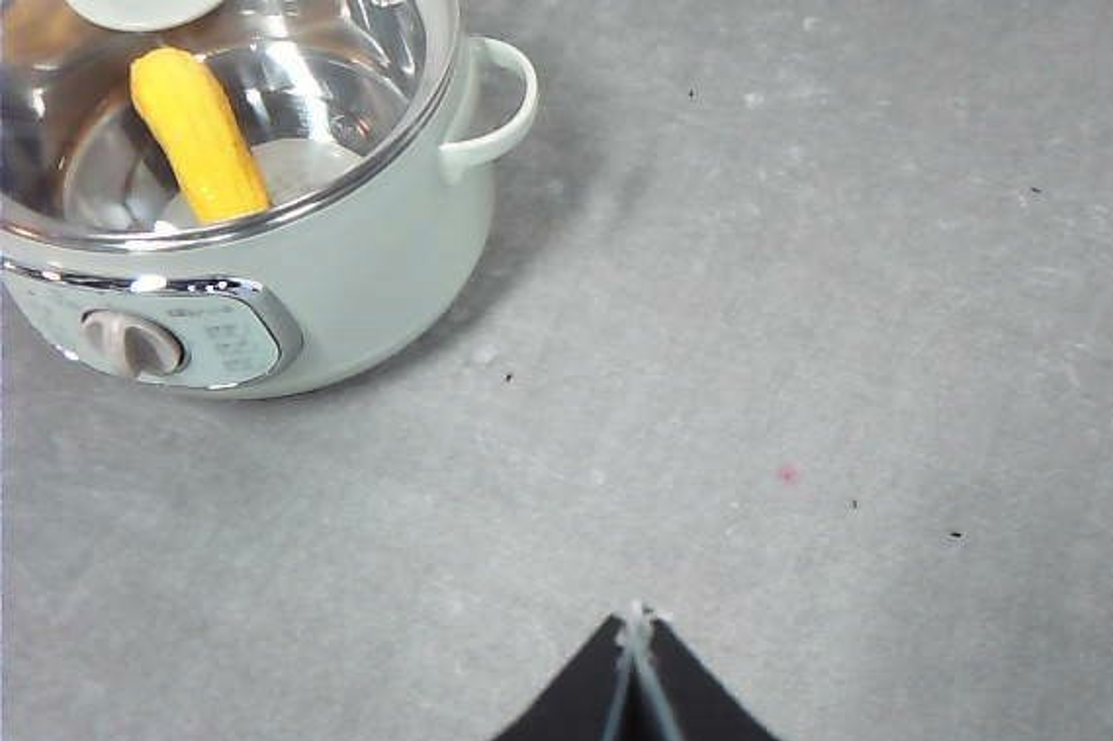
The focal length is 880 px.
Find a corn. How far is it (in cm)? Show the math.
Position in the image: (198, 133)
Edge pixels: (162, 153), (236, 116)
Span in the image = √((236 - 162)² + (153 - 116)²) = 83 px
True span ≈ 4.0 cm
Distance = focal length · true span / span in the image = 880 · 4.0 / 83 = 42.4 cm
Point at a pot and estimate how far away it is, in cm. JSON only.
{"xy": [296, 257], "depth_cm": 36.4}
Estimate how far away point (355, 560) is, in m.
0.43
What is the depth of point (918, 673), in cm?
42.2
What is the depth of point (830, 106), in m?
0.57
